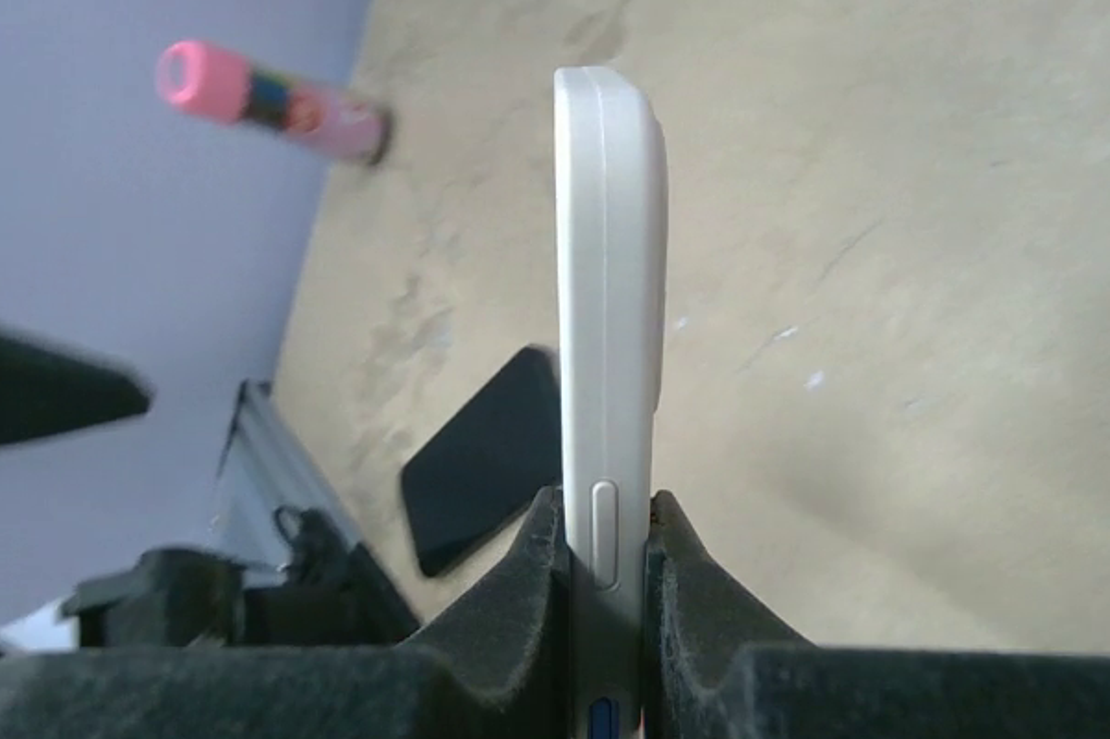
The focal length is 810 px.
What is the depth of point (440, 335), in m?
0.472
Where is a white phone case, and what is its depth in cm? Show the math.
Position in the image: (612, 244)
Endpoints: (562, 461), (651, 459)
Size in the image = √((651 - 562)² + (461 - 459)²) = 89 px
Actual size ≈ 1.1 cm
Depth = focal length · actual size / size in the image = 810 · 1.1 / 89 = 10.0 cm
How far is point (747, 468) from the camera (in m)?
0.302
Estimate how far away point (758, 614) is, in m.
0.088
